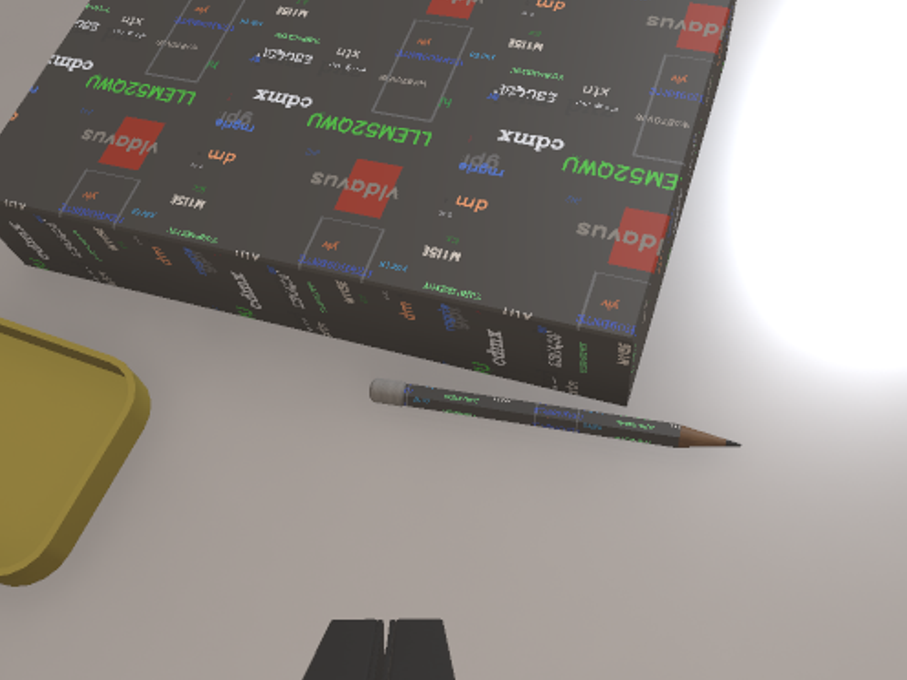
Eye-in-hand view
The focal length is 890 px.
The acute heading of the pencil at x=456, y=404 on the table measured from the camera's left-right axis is 13°.
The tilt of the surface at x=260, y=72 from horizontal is 0°.
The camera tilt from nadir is 32°.
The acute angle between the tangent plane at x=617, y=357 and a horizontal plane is 90°.
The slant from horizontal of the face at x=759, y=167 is 0°.
